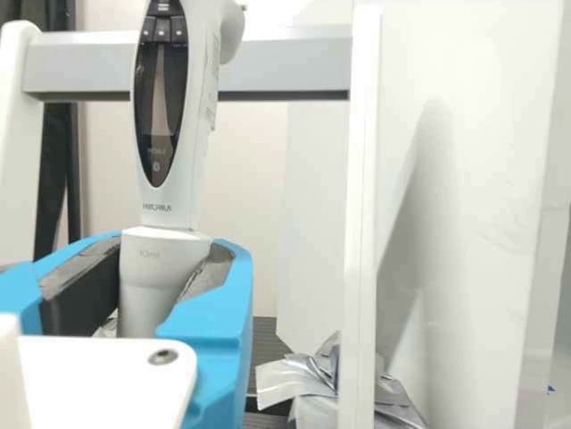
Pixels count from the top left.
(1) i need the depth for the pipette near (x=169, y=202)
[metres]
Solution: 0.122 metres
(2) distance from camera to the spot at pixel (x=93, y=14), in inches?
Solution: 43.0 inches
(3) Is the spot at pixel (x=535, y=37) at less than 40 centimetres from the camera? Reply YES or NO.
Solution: YES
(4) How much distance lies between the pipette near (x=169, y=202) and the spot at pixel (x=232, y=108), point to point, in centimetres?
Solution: 97.0 centimetres
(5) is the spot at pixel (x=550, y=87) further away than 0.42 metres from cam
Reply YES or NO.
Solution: NO
